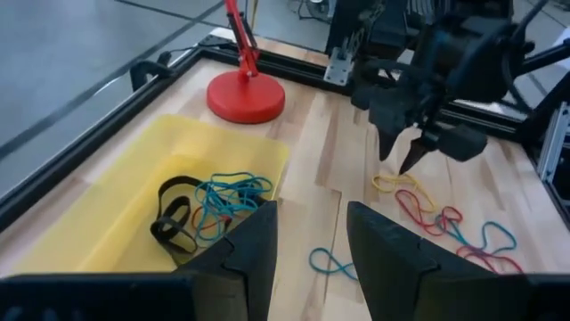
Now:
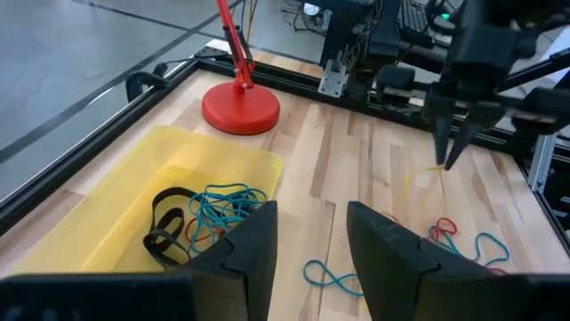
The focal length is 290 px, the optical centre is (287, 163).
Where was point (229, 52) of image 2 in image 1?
[233, 40]
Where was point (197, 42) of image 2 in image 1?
[201, 31]
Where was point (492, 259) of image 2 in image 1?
[498, 247]
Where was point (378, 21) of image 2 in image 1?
[385, 7]
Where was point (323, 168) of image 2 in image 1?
[329, 156]
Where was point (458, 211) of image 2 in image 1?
[465, 200]
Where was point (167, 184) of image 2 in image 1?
[173, 172]
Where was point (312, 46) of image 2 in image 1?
[317, 34]
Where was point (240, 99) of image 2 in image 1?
[244, 88]
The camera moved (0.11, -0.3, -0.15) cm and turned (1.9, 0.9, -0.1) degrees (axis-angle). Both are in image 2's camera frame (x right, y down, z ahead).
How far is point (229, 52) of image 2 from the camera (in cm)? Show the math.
Same point in image 1: (233, 40)
Lens distortion: small
Without the rotation = (233, 40) rotated by (-1.9, -0.9, 0.1) degrees = (229, 51)
Disparity in y = 51 − 52 = -1 px, too small to triangulate
Depth by eye ≈ 71.6 cm
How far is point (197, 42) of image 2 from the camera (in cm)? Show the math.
Same point in image 1: (201, 31)
Lens distortion: small
Without the rotation = (201, 31) rotated by (-1.9, -0.9, 0.1) degrees = (198, 42)
Disparity in x = 198 − 197 = 1 px, too small to triangulate
Depth by eye ≈ 292.3 cm
